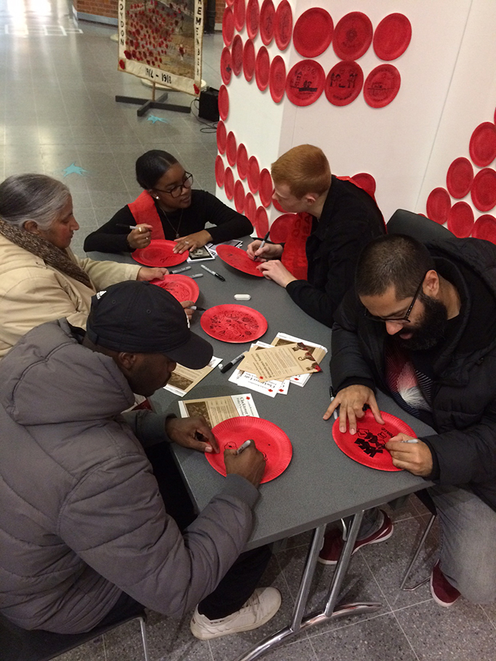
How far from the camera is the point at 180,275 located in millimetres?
2146

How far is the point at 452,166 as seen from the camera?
314cm

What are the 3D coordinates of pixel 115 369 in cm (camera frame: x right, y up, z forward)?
(-29, -9, 106)

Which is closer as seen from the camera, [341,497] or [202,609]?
[341,497]

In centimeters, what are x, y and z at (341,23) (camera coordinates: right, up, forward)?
(51, 169, 264)

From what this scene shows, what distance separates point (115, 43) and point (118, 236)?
9.23 m

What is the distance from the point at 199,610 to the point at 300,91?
2.69 metres

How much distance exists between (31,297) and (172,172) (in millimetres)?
1091

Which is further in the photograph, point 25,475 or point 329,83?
point 329,83

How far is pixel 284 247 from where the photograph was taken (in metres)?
2.48

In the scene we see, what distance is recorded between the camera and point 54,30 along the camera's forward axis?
10180 mm

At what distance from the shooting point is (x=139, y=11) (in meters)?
5.73

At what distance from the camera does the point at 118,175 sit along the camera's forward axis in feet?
16.7

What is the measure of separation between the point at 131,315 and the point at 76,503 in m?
0.43

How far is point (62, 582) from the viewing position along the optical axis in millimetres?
1214

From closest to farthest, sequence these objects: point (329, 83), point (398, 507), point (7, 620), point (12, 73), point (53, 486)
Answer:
point (53, 486) < point (7, 620) < point (398, 507) < point (329, 83) < point (12, 73)

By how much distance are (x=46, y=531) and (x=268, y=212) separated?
108 inches

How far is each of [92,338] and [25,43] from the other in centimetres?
1047

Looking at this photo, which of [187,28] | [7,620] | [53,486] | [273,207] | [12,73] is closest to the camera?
[53,486]

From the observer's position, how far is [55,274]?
175cm

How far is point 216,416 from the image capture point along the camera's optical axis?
149cm

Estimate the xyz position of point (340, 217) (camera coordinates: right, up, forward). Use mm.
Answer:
(408, 503, 2133)
